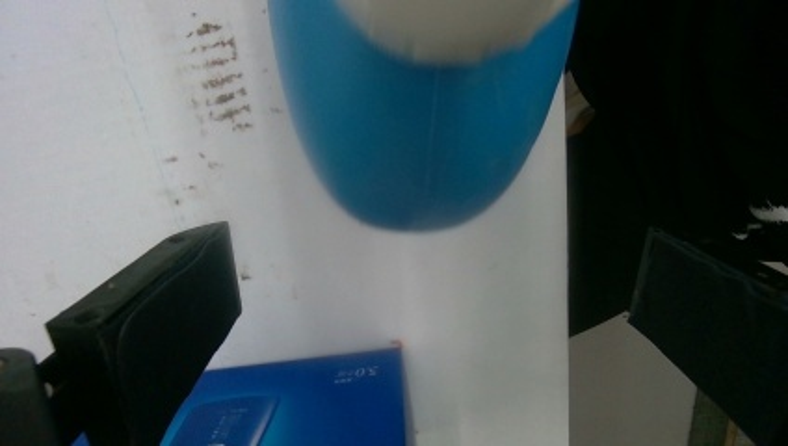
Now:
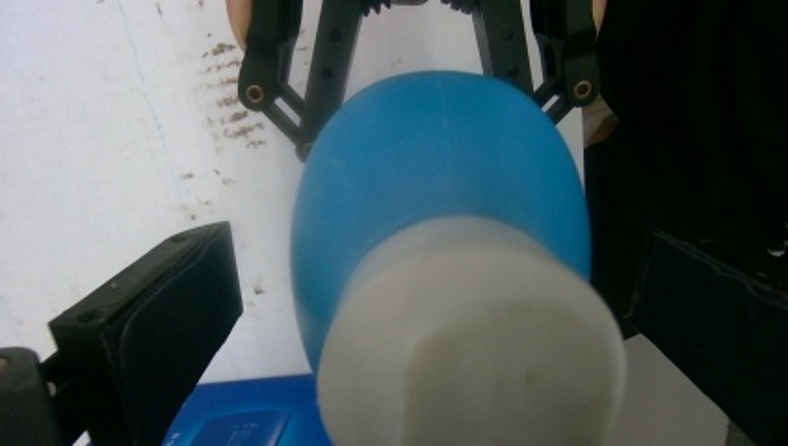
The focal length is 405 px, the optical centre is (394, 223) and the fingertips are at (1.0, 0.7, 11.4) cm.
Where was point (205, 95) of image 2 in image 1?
[190, 76]
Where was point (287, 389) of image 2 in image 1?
[276, 374]
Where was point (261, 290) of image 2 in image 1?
[247, 276]
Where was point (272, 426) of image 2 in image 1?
[261, 411]
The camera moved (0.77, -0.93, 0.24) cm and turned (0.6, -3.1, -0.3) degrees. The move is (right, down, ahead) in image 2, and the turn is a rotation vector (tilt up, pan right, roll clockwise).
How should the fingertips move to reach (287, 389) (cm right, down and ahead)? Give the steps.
Same point in image 1: (276, 374)
Lens distortion: small
Without the rotation = (276, 374) rotated by (-0.6, 3.1, 0.3) degrees = (298, 376)
Disparity in y = 376 - 389 = -13 px
Pixels from centre = 376 - 223 = 153 px
Depth = (focal length · move down - pixels from centre · move ahead) / disparity = (405 · (-0.93) - 153 · 0.24) / (-13) = (-376.65 - 36.72) / (-13) = -413.37 / (-13) = 31.8 cm
Right of the camera = (x - centre x) · depth / focal length = (287 - 394) · 31.8 / 405 = -8.4 cm
Down from the camera = (y - centre y) · depth / focal length = (389 - 223) · 31.8 / 405 = 13.0 cm
Offset = (right, down, depth) - fingertips = (-8.4, 13.0, 31.8) - (1.0, 0.7, 11.4) = (-9.4, 12.3, 20.4) cm
Would closing now pinch that exact spot? no
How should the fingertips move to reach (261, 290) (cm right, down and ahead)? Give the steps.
Same point in image 1: (247, 276)
Lens distortion: small, but the point shifts too little to triangulate reliably
Depth ≈ 32.4 cm
Right of the camera = (x - centre x) · depth / focal length = (261 - 394) · 32.4 / 405 = -10.6 cm
Down from the camera = (y - centre y) · depth / focal length = (290 - 223) · 32.4 / 405 = 5.4 cm
Offset = (right, down, depth) - fingertips = (-10.6, 5.4, 32.4) - (1.0, 0.7, 11.4) = (-11.6, 4.7, 21.0) cm
Would closing now pinch that exact spot? no
